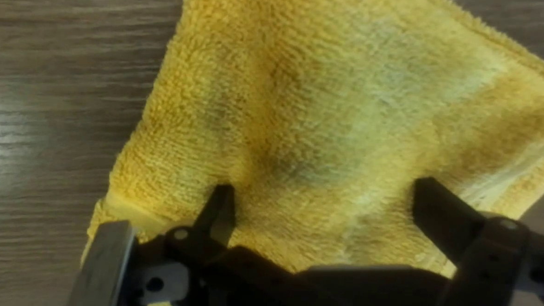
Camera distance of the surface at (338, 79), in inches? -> approximately 5.3 in
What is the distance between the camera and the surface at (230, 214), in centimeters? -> approximately 14.6 cm
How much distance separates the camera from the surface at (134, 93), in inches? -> approximately 5.6 in
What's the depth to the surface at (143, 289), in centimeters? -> approximately 10.2 cm
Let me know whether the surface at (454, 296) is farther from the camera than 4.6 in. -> no
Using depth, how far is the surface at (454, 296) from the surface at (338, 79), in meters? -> approximately 0.086 m
